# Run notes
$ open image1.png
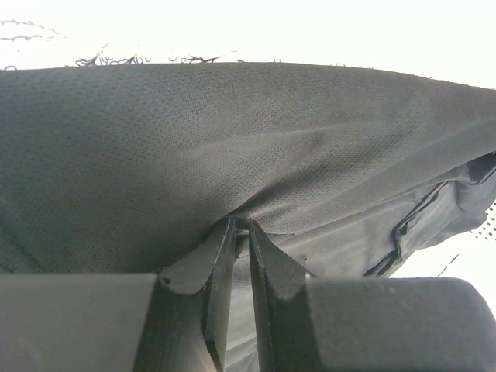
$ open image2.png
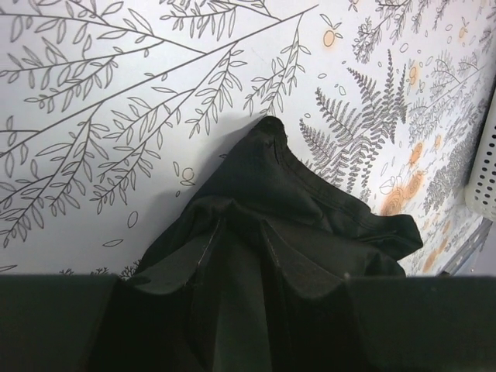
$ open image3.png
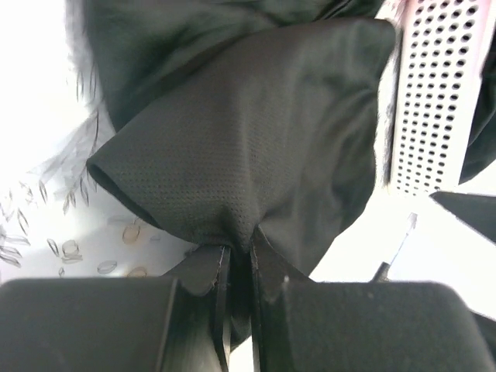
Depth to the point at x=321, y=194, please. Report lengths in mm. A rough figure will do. 249
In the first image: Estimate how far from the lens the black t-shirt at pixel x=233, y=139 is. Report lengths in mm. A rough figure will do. 118
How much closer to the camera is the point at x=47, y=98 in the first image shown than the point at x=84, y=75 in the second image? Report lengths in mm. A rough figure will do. 21
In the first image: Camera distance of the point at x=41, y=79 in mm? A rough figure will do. 76
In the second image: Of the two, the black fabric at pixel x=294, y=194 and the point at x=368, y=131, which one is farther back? point at x=368, y=131
